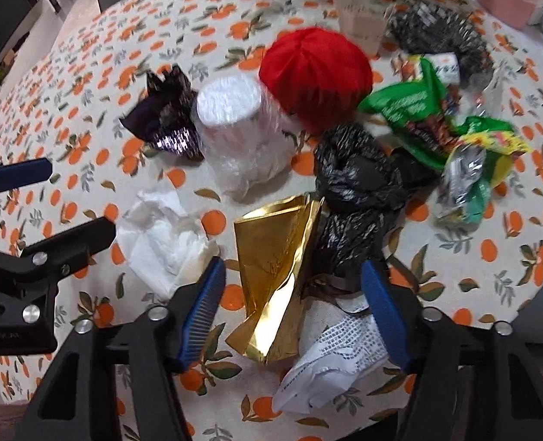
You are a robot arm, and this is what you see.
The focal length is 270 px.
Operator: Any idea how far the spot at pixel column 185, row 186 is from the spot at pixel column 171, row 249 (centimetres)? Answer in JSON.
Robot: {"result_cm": 6.4}
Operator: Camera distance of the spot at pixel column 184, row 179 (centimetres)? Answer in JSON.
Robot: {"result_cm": 22.5}
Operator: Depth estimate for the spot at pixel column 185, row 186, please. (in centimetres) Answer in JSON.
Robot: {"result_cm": 22.3}
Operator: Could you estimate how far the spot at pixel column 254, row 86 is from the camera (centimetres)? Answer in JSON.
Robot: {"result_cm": 16.4}
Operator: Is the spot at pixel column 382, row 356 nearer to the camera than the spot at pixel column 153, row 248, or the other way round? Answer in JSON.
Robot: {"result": "spot at pixel column 382, row 356"}
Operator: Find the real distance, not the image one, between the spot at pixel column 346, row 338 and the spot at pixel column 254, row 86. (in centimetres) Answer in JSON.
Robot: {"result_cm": 18.0}
